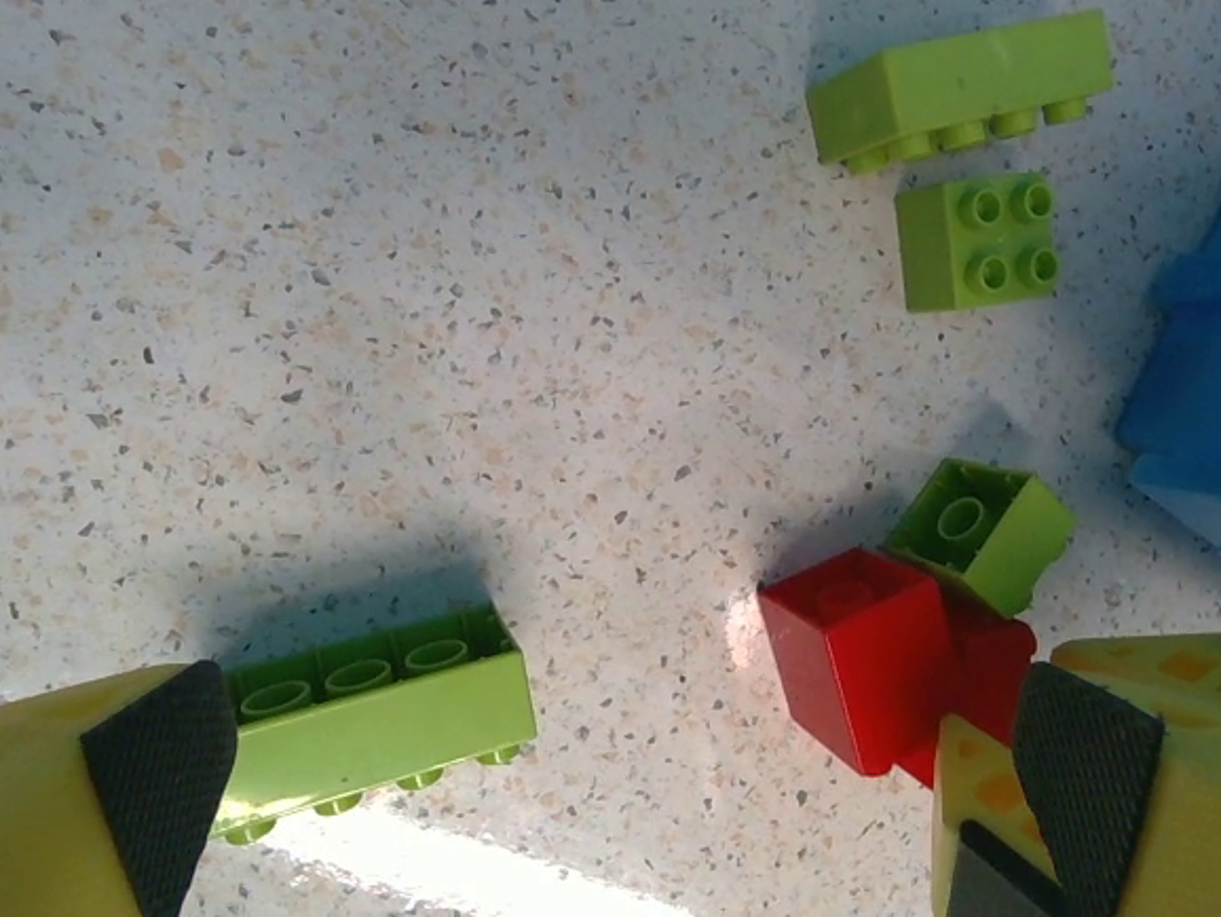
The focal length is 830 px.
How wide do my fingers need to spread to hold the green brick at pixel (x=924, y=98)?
Somewhere near 2.4 centimeters.

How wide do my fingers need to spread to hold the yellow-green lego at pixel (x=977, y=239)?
Somewhere near 3.7 centimeters.

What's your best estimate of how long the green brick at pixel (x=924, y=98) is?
That's around 7.0 centimeters.

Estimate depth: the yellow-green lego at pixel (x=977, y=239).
The yellow-green lego at pixel (x=977, y=239) sits about 20.1 centimeters away.

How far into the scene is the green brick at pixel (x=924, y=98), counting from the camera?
The camera is 18.0 centimeters from the green brick at pixel (x=924, y=98).

